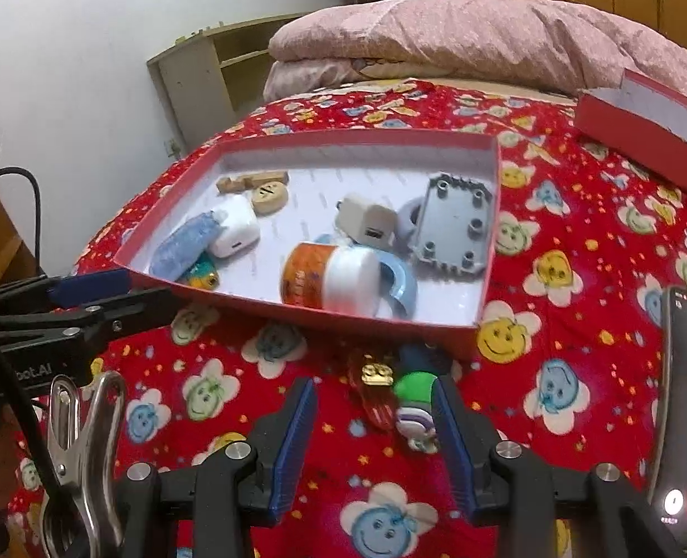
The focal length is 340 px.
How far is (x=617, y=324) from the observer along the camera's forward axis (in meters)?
0.14

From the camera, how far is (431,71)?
625mm

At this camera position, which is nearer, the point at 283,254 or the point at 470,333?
the point at 470,333

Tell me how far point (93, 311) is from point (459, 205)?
0.684ft

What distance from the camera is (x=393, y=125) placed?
369 mm

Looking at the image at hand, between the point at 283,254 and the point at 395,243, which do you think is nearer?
the point at 395,243

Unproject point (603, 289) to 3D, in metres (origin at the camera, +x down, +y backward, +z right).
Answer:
(0.004, -0.159, 0.152)

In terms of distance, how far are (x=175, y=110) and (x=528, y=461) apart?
1750mm

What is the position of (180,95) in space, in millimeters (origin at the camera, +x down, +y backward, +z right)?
(-833, -1270, -755)

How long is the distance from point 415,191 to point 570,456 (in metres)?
0.21

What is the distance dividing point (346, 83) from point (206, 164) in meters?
0.52

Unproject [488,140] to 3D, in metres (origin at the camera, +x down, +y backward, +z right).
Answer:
(-0.108, -0.231, 0.109)

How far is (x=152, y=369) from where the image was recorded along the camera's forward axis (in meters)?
0.21

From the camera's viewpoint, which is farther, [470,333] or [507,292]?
[507,292]

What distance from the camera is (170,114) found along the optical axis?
135.1 centimetres

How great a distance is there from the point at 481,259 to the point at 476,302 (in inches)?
1.12

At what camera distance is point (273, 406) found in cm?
16.9

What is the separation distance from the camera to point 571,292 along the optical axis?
0.17 m

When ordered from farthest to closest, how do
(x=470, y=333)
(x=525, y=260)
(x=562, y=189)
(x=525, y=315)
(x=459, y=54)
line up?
(x=459, y=54), (x=562, y=189), (x=525, y=260), (x=525, y=315), (x=470, y=333)

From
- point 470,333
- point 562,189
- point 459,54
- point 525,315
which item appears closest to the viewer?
point 470,333

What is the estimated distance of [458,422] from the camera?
0.09 m

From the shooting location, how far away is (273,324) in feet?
0.67

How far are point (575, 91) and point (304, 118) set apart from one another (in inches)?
20.87
